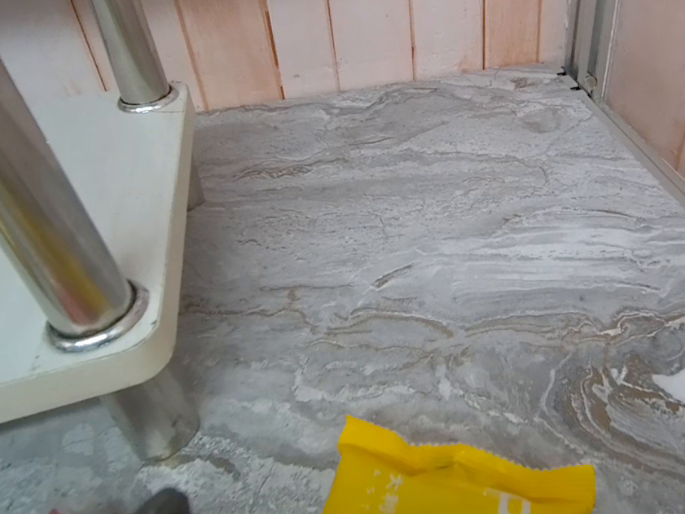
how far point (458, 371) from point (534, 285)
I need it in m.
0.066 metres.
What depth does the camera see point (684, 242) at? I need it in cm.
28.8 centimetres.
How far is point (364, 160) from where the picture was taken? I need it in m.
0.393 metres.
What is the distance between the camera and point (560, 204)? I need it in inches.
12.9 inches.
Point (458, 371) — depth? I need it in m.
0.251 metres.
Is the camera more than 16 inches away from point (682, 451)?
No.
